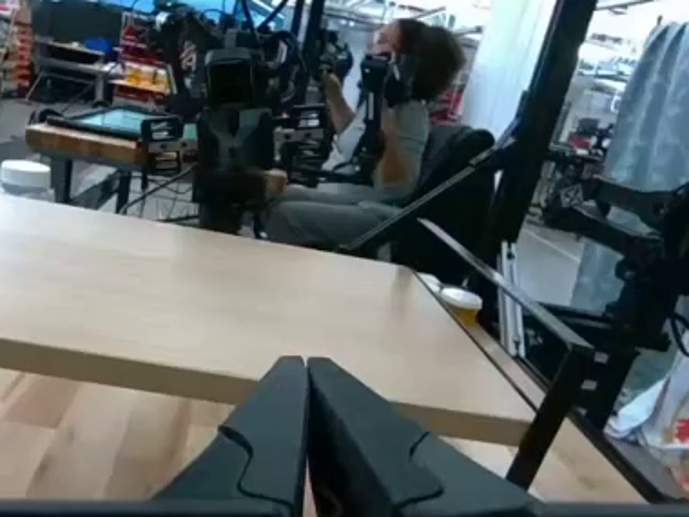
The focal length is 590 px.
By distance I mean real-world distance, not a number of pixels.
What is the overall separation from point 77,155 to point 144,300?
59.81 inches

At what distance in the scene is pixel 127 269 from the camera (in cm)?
27.8

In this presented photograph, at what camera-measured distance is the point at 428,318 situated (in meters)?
0.311

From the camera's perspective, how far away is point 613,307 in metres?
0.909

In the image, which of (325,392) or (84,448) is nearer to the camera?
(325,392)

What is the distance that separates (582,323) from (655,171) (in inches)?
85.98

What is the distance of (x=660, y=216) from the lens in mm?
833

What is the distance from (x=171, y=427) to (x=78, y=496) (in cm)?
9.1

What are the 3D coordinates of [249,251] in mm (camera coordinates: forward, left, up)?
(356, 59, 4)

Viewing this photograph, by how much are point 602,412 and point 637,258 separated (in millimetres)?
222

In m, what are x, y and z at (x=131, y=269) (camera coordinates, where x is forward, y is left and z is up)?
(0.279, 0.106, -0.005)

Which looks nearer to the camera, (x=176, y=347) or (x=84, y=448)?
(x=176, y=347)

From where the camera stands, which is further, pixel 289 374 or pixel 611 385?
pixel 611 385

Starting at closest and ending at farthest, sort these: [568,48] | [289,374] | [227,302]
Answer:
[289,374]
[227,302]
[568,48]

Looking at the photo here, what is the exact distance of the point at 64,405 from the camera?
388 mm

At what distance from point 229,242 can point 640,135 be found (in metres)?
2.911

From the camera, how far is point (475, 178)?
770 millimetres

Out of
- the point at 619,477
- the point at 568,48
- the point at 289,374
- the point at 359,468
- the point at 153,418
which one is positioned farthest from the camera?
the point at 568,48

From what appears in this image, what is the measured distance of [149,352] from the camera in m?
0.209

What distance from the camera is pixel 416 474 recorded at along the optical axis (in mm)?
65

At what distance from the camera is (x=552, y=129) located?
756 millimetres

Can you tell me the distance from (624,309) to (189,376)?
0.802 metres

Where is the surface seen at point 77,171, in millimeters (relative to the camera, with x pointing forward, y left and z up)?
(1762, 843, 276)
